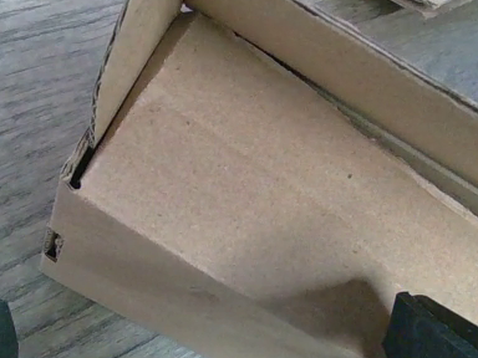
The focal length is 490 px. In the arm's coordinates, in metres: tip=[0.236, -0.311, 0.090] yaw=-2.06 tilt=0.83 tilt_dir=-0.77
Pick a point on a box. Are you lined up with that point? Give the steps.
Box: pixel (270, 177)
Spot straight below the gripper: (142, 328)
Error right in the picture ≈ 0.014 m
Error up in the picture ≈ 0.030 m
Picture right, in the arm's axes = (cos(yaw), sin(yaw)) = (cos(-2.06), sin(-2.06)) = (-0.470, -0.883)
Picture up, in the arm's axes = (-sin(yaw), cos(yaw)) = (0.883, -0.470)
Move = error right * picture right + error up * picture up = 0.014 * (-0.470, -0.883) + 0.030 * (0.883, -0.470) = (0.020, -0.026) m
Target = tip + move = (0.236, -0.311) + (0.020, -0.026) = (0.256, -0.337) m
Length of the move = sqrt(0.020^2 + (-0.026)^2) = 0.033 m
Lined up (within 0.02 m)? 0.033 >= 0.02, so no
